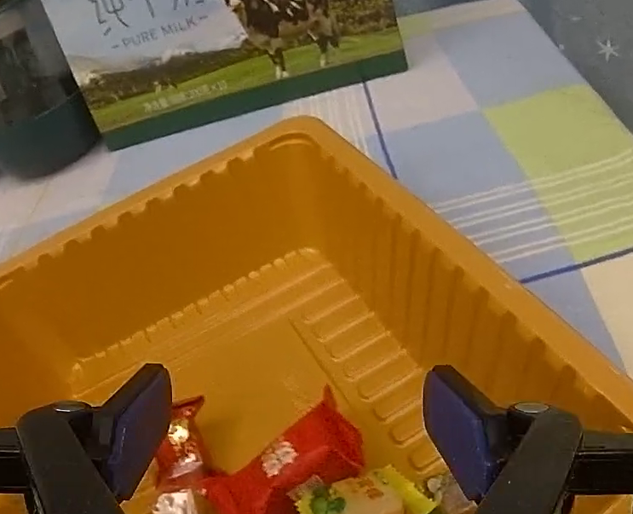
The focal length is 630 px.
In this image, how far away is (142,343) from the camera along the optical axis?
1.124 feet

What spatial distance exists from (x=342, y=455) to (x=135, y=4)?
15.62 inches

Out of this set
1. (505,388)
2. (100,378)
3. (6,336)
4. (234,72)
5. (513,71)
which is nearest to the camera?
(505,388)

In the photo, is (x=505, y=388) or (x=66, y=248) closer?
(x=505, y=388)

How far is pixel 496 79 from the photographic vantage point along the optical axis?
1.538ft

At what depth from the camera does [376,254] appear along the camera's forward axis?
0.972 feet

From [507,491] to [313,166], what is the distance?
10.85 inches

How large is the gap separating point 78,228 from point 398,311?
0.558 feet

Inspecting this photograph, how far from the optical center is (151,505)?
0.262 meters

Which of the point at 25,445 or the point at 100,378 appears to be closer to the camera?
the point at 25,445

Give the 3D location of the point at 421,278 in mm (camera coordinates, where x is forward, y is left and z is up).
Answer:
(266, -44, -9)

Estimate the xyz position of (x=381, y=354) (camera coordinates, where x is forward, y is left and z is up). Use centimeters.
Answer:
(29.7, -3.0, -4.5)

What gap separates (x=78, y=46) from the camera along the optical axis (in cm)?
48.6

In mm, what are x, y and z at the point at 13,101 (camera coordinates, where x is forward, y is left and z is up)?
(511, 269, 137)

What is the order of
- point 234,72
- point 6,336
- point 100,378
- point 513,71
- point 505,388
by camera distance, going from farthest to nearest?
point 234,72, point 513,71, point 100,378, point 6,336, point 505,388

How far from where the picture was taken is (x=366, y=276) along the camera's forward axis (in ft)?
1.029

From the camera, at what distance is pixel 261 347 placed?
12.61 inches

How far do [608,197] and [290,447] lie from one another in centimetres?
22.6

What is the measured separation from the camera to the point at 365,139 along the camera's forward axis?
0.450 m

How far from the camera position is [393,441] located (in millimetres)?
260

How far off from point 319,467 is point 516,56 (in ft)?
1.291

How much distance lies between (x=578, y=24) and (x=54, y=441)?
768 mm

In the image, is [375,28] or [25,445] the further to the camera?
[375,28]
